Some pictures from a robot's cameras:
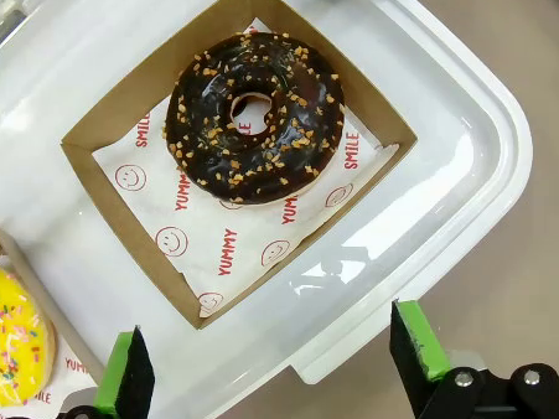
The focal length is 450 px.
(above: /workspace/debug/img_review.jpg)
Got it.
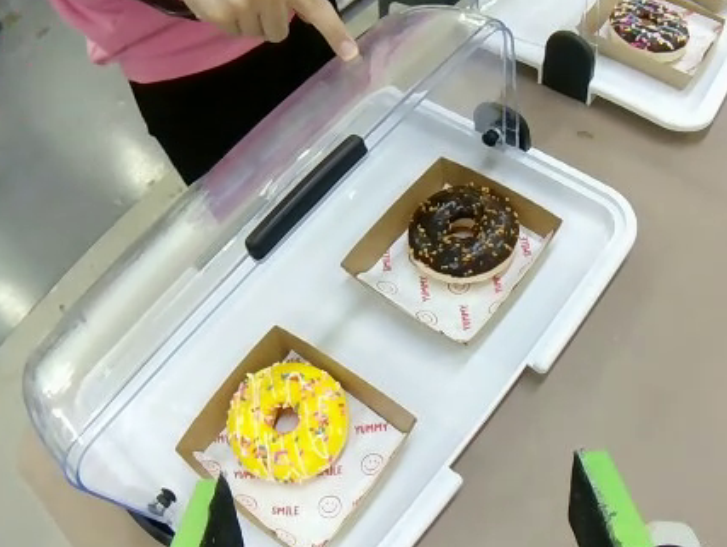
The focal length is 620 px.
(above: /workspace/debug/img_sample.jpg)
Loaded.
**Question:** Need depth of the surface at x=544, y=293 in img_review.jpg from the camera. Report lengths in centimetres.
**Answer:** 23 cm.

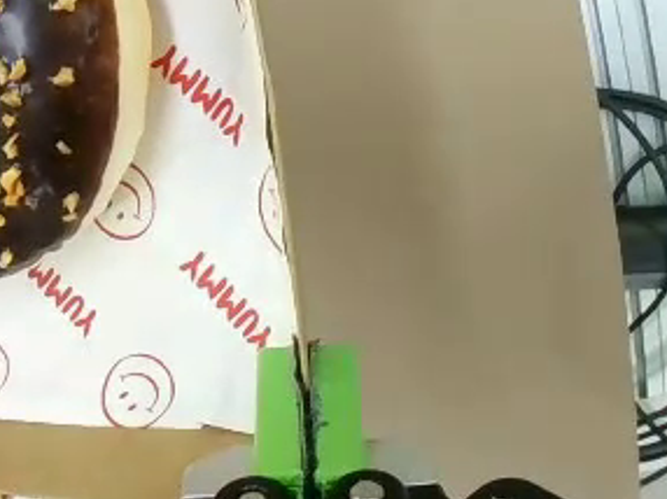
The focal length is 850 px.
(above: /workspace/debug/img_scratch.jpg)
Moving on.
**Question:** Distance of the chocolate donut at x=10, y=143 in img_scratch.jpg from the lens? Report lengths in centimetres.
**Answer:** 14 cm.

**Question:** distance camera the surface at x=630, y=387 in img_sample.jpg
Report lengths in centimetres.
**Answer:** 45 cm.

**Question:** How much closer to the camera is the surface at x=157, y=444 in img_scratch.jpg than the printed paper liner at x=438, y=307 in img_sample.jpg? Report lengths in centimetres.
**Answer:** 33 cm.

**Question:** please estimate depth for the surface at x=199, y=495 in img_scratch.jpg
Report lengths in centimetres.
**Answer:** 11 cm.

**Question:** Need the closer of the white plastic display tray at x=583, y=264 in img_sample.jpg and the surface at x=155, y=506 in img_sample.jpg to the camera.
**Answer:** The surface at x=155, y=506 in img_sample.jpg.

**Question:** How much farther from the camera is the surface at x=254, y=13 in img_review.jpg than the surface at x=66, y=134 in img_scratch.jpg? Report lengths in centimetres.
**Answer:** 11 cm.

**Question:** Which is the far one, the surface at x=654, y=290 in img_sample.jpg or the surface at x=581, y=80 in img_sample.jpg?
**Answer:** The surface at x=581, y=80 in img_sample.jpg.

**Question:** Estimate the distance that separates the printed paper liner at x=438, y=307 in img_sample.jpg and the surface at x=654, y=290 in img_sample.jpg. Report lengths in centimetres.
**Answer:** 19 cm.

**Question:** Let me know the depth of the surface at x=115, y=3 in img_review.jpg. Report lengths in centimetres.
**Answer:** 27 cm.

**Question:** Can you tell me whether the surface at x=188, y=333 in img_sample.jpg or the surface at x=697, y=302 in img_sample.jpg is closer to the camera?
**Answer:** The surface at x=188, y=333 in img_sample.jpg.

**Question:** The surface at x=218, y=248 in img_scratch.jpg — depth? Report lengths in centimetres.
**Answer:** 17 cm.

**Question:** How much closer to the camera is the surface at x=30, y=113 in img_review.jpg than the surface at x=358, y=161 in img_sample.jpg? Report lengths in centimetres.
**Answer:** 9 cm.

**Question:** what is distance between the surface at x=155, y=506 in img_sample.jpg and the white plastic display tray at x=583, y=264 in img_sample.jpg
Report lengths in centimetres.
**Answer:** 39 cm.

